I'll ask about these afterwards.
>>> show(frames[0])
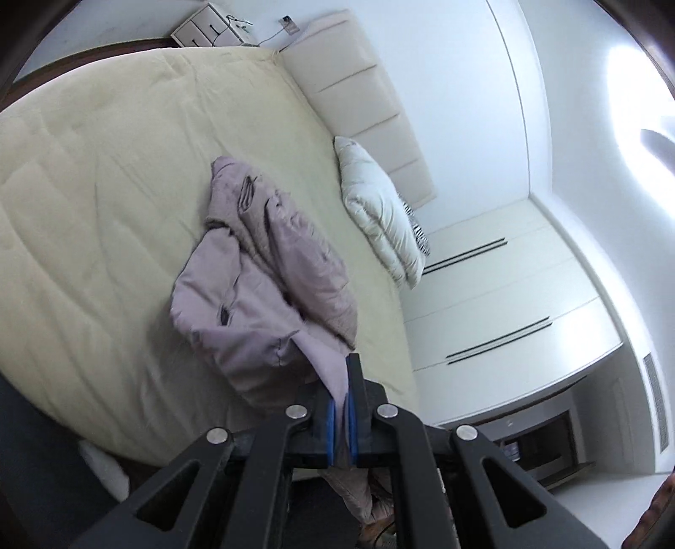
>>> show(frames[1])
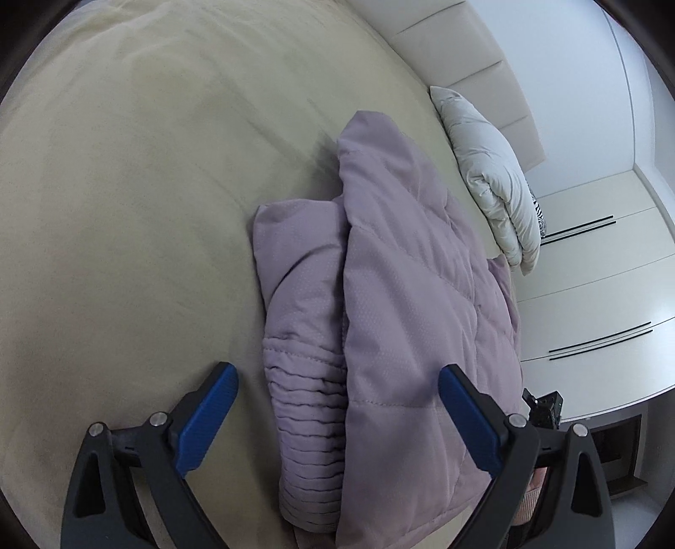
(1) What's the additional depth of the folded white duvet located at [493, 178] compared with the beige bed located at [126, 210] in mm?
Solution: 663 mm
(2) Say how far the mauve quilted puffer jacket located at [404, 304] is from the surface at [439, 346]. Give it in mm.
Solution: 30 mm
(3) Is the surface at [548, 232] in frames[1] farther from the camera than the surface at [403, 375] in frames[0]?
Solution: yep
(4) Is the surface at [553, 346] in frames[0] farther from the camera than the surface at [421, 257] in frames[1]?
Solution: yep
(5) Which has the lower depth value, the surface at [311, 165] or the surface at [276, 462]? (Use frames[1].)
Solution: the surface at [276, 462]
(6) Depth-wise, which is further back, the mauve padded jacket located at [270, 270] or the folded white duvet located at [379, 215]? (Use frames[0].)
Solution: the folded white duvet
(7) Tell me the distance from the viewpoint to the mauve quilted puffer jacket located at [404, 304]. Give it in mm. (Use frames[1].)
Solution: 121 mm
